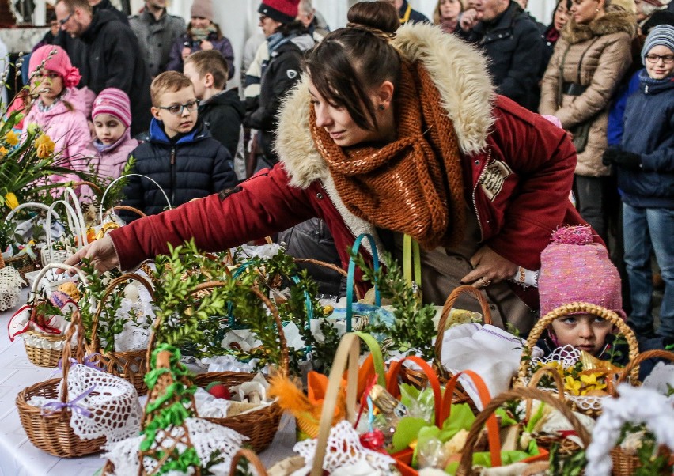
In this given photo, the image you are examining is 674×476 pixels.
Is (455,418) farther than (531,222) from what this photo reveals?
No

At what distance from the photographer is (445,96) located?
1889 millimetres

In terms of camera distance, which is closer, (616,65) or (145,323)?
(145,323)

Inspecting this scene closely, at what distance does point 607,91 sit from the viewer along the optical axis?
12.7 ft

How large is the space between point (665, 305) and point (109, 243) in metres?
2.73

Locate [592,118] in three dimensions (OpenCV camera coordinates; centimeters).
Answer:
(133, -62, 399)

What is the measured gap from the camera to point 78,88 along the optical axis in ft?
16.5

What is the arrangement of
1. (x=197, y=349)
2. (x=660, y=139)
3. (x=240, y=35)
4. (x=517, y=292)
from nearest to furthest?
(x=197, y=349)
(x=517, y=292)
(x=660, y=139)
(x=240, y=35)

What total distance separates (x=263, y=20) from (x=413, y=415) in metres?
3.72

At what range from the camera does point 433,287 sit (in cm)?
213

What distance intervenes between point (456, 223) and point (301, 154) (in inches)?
17.2

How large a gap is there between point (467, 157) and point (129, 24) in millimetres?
4087

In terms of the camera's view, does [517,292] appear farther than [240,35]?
No

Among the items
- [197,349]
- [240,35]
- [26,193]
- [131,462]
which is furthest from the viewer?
[240,35]

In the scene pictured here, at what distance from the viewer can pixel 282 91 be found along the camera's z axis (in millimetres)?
4320

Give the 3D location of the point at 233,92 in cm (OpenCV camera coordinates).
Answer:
(-63, -89, 469)

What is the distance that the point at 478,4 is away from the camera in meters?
4.35

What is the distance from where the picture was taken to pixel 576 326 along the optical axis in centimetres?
179

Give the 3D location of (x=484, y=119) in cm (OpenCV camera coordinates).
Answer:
(36, -29, 186)

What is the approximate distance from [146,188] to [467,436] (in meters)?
2.74

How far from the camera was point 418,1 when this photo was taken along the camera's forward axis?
5676 millimetres

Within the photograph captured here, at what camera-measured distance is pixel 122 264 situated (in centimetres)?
196

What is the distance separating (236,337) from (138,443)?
2.13 feet
